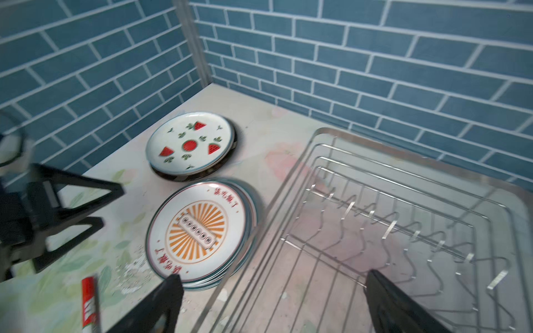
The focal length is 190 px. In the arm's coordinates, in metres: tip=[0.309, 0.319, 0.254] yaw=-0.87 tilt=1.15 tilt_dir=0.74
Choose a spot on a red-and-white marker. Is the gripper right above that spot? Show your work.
Red-and-white marker: pixel (89, 313)
Going straight down, the gripper lands at: (283, 319)
Gap right in the image: about -0.306 m
Gap up in the image: about 0.008 m
Image right, in the arm's axes = (cos(yaw), sin(yaw)) = (cos(-0.87), sin(-0.87)) = (0.645, -0.764)
Image up, in the arm's axes = (-sin(yaw), cos(yaw)) = (0.764, 0.645)
Move = gap right * image right + gap up * image up = -0.306 * (0.645, -0.764) + 0.008 * (0.764, 0.645) = (-0.191, 0.239) m
Goal = tip + move = (0.309, 0.319) + (-0.191, 0.239) = (0.118, 0.558) m
Length of the move = sqrt((-0.191)^2 + 0.239^2) = 0.306 m
Lined up (within 0.02 m)? 0.306 >= 0.02, so no
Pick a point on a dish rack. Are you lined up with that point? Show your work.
Dish rack: pixel (369, 206)
Going straight down, the gripper lands at: (283, 319)
Gap right in the image: about 0.181 m
Gap up in the image: about 0.170 m
Image right, in the arm's axes = (cos(yaw), sin(yaw)) = (cos(-0.87), sin(-0.87)) = (0.645, -0.764)
Image up, in the arm's axes = (-sin(yaw), cos(yaw)) = (0.764, 0.645)
Move = gap right * image right + gap up * image up = 0.181 * (0.645, -0.764) + 0.170 * (0.764, 0.645) = (0.247, -0.029) m
Goal = tip + move = (0.309, 0.319) + (0.247, -0.029) = (0.556, 0.290) m
Length of the move = sqrt(0.247^2 + (-0.029)^2) = 0.249 m
Lined up (within 0.02 m)? 0.249 >= 0.02, so no
